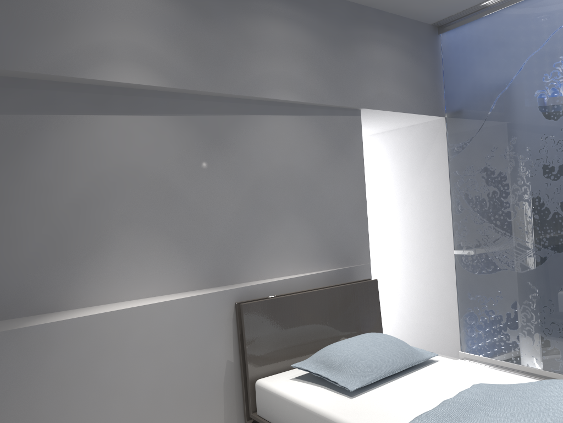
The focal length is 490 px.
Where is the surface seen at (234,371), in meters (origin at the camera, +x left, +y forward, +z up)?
(0.26, 2.67, -0.87)

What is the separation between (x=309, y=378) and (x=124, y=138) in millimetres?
1576

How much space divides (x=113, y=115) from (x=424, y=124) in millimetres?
2720

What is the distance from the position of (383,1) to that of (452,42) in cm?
80

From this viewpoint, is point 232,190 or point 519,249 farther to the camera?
point 519,249

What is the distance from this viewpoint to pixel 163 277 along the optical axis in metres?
2.61

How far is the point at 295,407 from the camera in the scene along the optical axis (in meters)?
2.29

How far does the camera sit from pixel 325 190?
3269mm

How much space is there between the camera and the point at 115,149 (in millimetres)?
2490

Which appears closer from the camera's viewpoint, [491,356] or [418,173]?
[491,356]

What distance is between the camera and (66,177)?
2.35 m

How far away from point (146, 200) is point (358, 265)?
5.09 feet

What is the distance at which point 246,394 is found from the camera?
2.66m

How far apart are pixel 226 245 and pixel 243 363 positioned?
2.17ft

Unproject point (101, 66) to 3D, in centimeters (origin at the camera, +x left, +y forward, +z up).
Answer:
(88, 238, 70)

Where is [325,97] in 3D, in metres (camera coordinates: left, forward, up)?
(-0.29, 3.25, 0.76)

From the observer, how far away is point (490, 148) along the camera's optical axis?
3.69 m

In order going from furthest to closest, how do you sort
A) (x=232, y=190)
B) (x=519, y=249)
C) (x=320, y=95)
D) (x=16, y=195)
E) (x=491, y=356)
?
(x=491, y=356), (x=519, y=249), (x=320, y=95), (x=232, y=190), (x=16, y=195)

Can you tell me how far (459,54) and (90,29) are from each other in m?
2.81

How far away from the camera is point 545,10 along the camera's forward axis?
3.31 meters

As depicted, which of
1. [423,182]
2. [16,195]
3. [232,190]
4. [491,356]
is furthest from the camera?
[423,182]

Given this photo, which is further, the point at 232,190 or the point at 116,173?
the point at 232,190

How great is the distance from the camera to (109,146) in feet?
8.12
